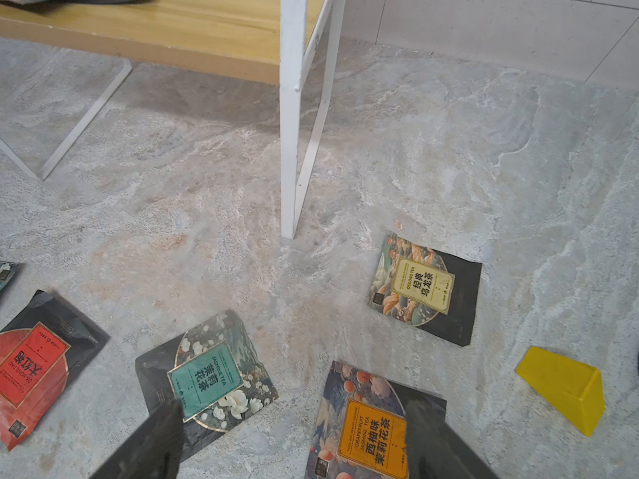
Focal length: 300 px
If the yellow wedge were pushed directly toward the centre of the photo, which way would it move in the image, left or right? -> left
Suppose the image were accidentally flipped top-to-bottom. On which side of centre would the yellow wedge then be, right or left? -> right
